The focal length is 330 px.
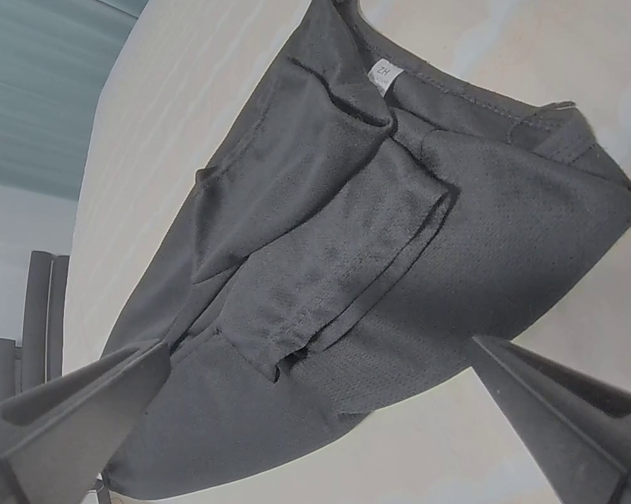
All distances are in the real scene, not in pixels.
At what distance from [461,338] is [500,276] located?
26mm

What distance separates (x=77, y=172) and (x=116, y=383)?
2.58 metres

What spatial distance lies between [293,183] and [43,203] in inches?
107.47

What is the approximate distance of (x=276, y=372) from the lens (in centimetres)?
16.6

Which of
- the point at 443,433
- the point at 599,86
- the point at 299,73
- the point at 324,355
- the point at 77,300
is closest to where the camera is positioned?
the point at 599,86

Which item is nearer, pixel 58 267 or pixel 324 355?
pixel 324 355

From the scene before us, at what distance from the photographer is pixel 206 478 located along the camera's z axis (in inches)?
8.82

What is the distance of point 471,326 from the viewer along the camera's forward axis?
11.1 cm

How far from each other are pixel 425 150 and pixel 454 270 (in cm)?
5.0

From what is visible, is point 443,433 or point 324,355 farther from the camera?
point 324,355

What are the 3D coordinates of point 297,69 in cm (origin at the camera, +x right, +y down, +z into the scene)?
(-1.1, -11.4, 18.4)

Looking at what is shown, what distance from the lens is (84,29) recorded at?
1.14 m

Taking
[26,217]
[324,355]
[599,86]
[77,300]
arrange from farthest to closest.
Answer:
[26,217], [77,300], [324,355], [599,86]

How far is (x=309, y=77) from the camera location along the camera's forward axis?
172 mm

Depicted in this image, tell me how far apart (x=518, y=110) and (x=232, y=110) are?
234mm

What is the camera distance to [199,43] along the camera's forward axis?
1.191ft

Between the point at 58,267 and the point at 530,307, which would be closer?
the point at 530,307

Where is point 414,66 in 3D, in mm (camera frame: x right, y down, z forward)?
(51, -90, 142)

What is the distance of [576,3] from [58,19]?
1910 mm

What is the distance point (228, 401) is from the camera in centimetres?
20.2

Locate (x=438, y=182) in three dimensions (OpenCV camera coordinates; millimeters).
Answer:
(48, -25, 119)

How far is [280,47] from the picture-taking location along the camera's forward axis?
0.752ft

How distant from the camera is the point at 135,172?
0.46 metres
